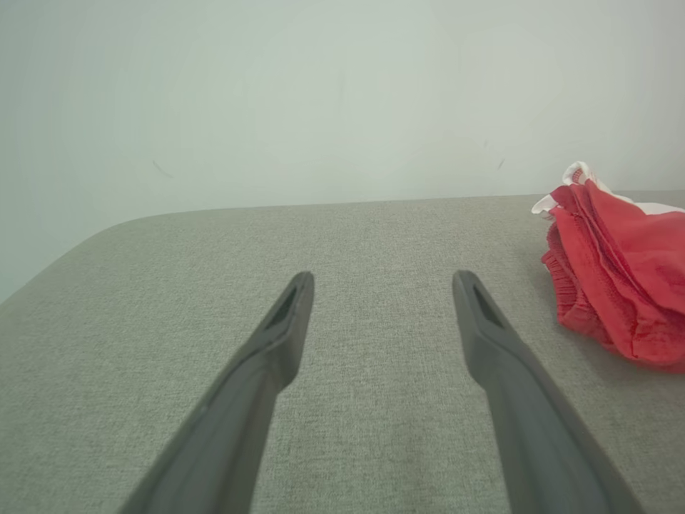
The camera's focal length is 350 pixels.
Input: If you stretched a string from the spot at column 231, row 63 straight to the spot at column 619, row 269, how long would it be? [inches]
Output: 22.9 in
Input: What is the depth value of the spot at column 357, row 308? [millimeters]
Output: 264 mm
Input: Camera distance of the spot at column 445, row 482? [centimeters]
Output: 16.0 cm
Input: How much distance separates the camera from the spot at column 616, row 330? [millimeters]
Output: 183 mm
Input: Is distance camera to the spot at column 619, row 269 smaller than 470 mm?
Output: yes
